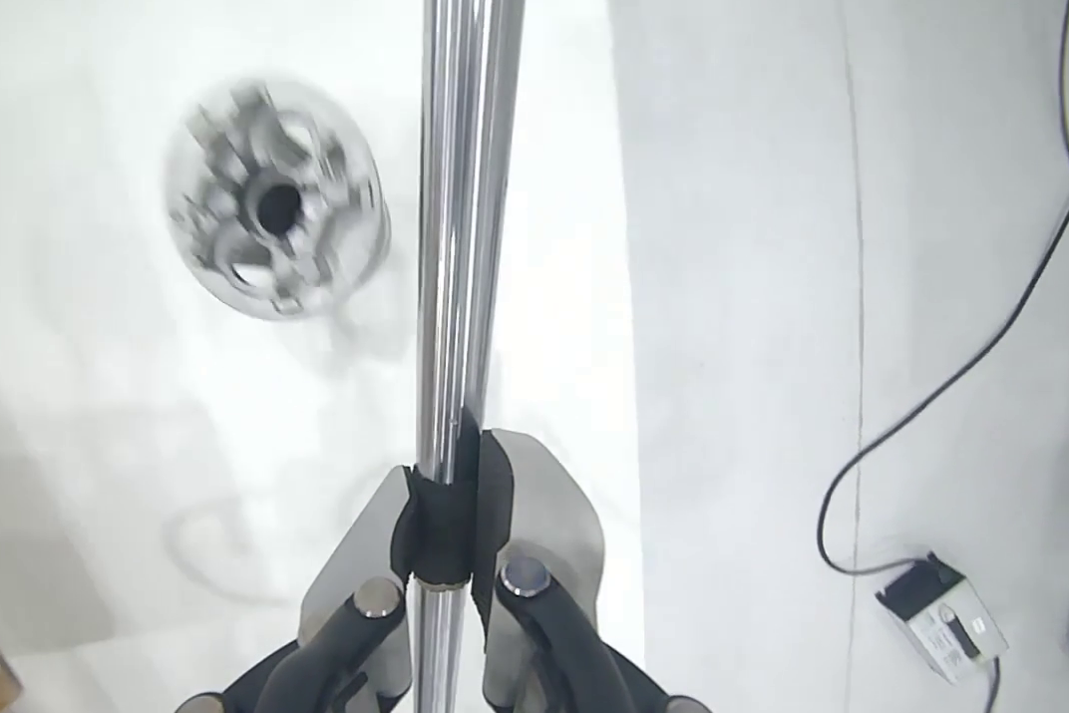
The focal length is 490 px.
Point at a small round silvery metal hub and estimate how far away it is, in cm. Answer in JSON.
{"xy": [273, 192], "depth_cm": 11.9}
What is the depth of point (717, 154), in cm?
65.0
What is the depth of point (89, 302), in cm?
18.5
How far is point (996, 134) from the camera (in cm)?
63.8
